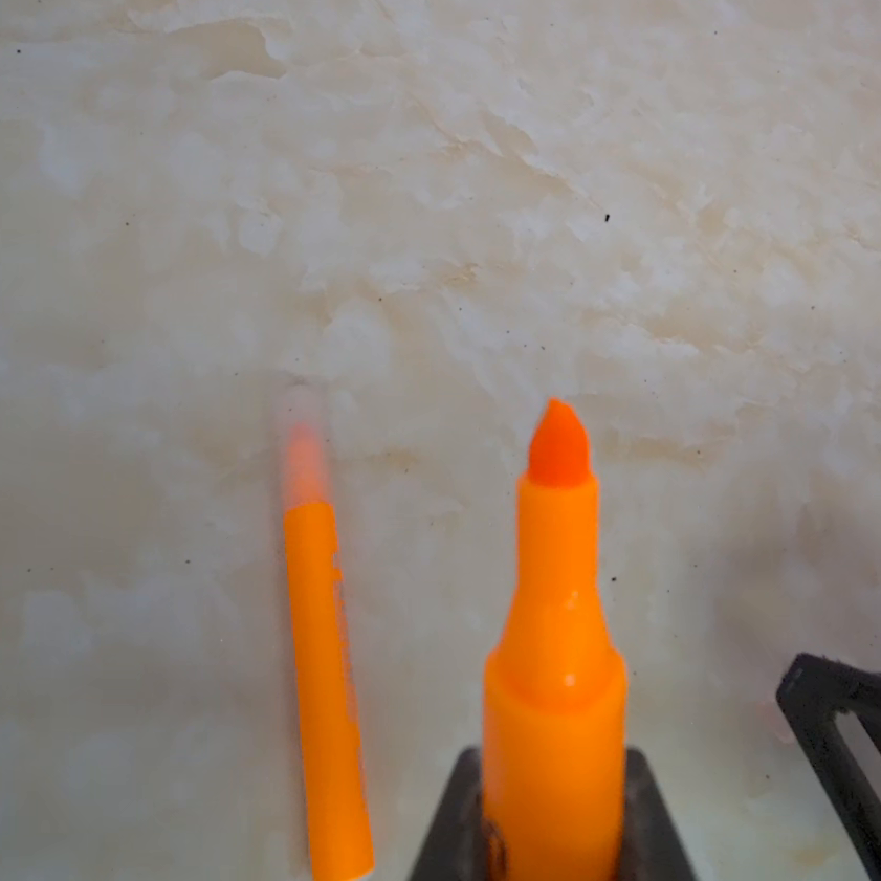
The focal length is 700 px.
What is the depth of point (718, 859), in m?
0.221
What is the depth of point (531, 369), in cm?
26.6
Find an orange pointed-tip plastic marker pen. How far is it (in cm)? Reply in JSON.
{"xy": [554, 679], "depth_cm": 6.7}
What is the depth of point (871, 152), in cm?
37.9
